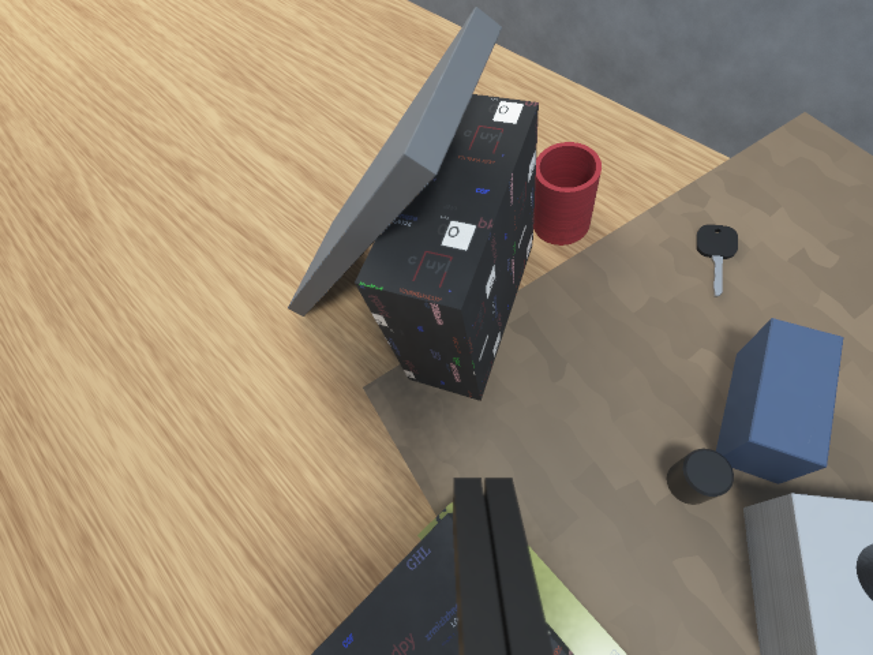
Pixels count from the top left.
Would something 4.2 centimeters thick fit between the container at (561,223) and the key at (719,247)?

Yes

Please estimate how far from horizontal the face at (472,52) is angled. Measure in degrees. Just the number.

36

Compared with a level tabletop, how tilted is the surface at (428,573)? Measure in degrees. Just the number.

12

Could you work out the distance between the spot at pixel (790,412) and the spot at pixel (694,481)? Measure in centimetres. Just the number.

5.9

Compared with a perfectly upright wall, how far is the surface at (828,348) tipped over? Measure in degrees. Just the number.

90

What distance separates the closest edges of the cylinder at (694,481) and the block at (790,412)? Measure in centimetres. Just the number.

0.8

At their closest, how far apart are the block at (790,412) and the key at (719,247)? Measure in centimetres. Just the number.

4.2

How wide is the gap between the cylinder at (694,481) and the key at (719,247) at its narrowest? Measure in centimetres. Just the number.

11.7

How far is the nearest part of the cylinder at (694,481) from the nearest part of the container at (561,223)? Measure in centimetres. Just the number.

17.1

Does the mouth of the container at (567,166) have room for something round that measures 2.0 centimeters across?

Yes

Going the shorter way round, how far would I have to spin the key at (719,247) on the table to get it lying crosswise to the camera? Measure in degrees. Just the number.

77

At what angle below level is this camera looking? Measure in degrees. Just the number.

63

